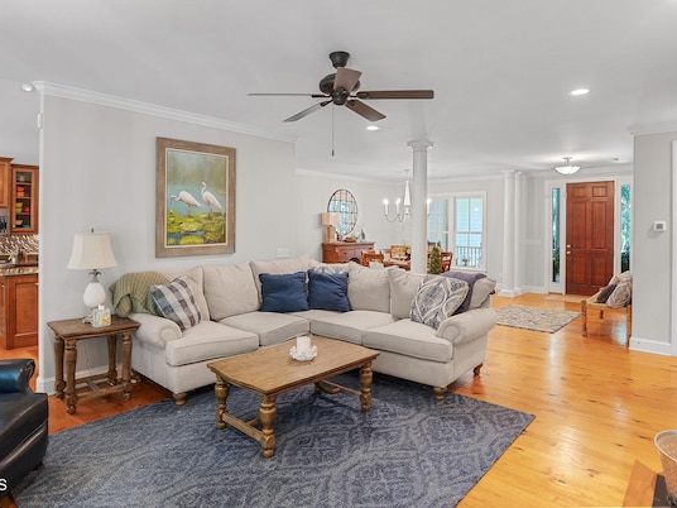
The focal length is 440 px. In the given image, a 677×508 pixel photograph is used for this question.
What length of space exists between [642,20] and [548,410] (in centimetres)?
267

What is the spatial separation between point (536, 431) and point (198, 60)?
3.48 m

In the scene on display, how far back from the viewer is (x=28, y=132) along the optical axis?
17.8 feet

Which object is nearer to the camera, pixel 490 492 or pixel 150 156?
pixel 490 492

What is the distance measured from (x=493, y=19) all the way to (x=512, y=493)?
2576 mm

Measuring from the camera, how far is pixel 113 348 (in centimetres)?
372

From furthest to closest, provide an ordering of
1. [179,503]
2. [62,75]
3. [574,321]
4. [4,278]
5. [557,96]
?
[574,321] > [4,278] > [557,96] > [62,75] > [179,503]

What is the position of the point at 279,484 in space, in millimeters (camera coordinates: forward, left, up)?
(2364, 317, -1235)

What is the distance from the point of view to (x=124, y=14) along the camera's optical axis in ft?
7.82

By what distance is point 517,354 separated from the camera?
16.5 ft

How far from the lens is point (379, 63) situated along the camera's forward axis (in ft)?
10.3

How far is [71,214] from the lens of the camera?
12.1 feet

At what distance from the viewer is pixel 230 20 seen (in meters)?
2.48

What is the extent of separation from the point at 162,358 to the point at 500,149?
5.44 m

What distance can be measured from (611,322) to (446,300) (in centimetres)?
407

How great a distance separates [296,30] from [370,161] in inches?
200

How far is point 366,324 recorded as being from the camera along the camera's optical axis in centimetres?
420

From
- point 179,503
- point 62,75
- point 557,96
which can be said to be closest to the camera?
point 179,503

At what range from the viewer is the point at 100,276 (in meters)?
3.91

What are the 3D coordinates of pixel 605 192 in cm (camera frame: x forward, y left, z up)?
(870, -506, 116)

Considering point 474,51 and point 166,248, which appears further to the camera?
point 166,248

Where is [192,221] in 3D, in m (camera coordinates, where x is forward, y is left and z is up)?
(4.58, 1.53, 0.34)
